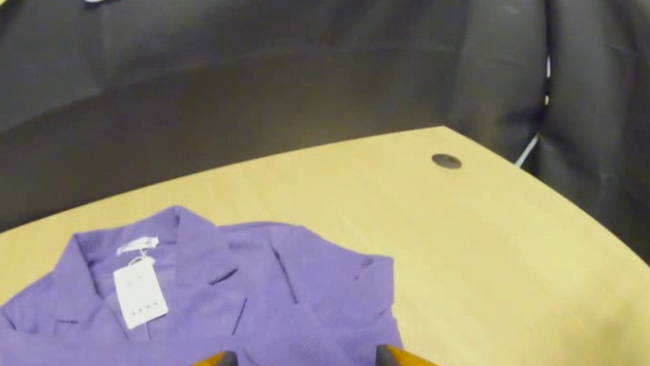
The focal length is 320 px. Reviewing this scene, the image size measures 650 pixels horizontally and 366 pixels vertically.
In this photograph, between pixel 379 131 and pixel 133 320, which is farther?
pixel 379 131

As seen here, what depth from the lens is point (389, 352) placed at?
12.5 cm

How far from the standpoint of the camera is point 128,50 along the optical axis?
1.027 ft

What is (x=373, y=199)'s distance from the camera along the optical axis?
15.31 inches

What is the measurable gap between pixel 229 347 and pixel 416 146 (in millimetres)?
473

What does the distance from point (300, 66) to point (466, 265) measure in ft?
1.247

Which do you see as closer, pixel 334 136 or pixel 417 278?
pixel 417 278

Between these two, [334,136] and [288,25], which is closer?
[288,25]

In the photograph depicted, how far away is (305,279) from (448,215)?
0.208 m

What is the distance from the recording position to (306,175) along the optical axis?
1.453 ft

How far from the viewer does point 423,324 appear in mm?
224

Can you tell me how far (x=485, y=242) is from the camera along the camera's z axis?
1.038 ft

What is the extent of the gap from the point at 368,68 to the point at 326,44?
93mm

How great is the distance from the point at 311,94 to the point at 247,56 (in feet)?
0.412

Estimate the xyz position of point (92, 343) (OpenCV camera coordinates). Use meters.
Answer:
(-0.198, 0.146, 0.173)

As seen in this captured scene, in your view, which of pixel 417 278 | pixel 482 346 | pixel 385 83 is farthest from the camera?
pixel 385 83

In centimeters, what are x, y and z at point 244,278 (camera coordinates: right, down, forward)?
(-7.2, 9.6, 25.8)

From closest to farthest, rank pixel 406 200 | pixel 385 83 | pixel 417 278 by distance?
pixel 417 278 → pixel 406 200 → pixel 385 83

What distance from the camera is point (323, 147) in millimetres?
532

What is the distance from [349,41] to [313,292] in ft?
1.388

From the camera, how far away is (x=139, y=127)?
0.381 metres

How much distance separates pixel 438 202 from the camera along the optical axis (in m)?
0.385

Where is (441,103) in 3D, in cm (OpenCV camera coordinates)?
(24.4, -19.7, 60.5)
